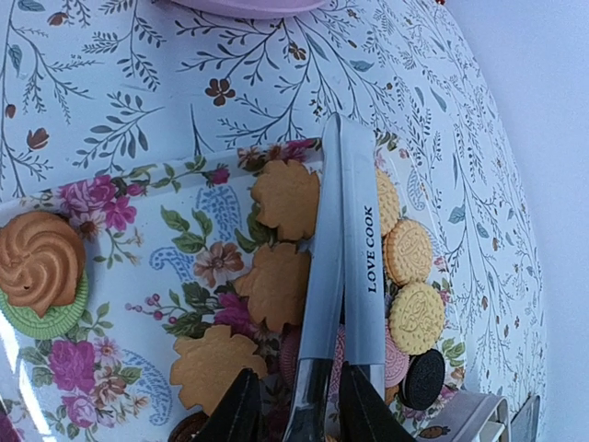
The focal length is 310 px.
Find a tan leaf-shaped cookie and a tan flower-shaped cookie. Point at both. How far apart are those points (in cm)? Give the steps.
Tan leaf-shaped cookie: at (274, 285), depth ≈ 14.3 cm
Tan flower-shaped cookie: at (212, 361), depth ≈ 12.2 cm
Difference across the image ≈ 4.0 cm
Depth difference = 14.3 - 12.2 = 2.1 cm
Distance = √(difference across the image² + depth difference²) = √(4.0² + 2.1²) = 4.5 cm
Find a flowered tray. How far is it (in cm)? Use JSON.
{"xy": [170, 230], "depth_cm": 13.8}
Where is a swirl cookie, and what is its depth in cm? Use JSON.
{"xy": [416, 319], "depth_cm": 18.2}
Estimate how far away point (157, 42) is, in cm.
15.4
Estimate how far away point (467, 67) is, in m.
0.388
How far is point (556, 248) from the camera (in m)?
0.385
